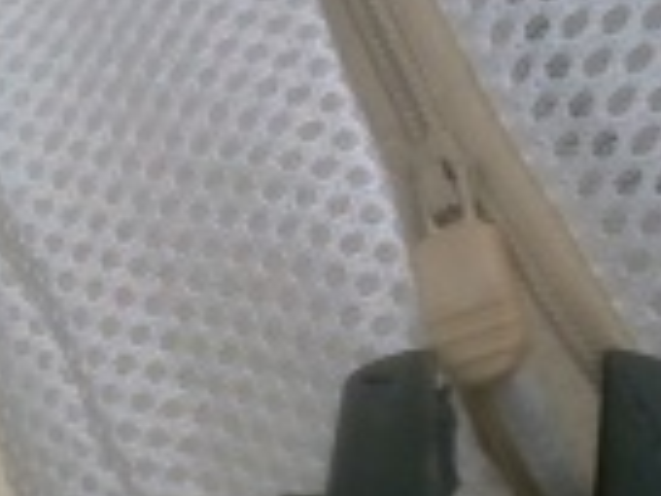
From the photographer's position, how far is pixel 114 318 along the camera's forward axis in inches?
5.12

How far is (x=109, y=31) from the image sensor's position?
14.1 centimetres

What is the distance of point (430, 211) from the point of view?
0.118 meters

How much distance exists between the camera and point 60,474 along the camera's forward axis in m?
0.134

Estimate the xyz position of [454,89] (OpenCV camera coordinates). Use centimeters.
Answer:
(1.5, -1.8, 12.5)

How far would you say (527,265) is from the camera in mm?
116

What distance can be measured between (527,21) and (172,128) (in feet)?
0.146

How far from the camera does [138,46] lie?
13.9cm

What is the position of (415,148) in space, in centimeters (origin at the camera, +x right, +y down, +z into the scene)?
(1.0, -1.1, 12.2)

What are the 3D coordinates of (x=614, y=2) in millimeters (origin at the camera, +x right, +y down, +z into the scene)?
(32, -27, 118)

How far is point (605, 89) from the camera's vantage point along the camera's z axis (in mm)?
118

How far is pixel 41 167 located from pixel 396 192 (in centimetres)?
4.9

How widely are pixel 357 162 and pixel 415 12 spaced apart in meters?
0.021

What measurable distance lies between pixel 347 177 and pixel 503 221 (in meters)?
0.018

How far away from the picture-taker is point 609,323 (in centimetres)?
11.4

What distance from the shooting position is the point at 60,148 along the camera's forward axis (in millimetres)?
140

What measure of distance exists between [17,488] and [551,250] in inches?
3.40
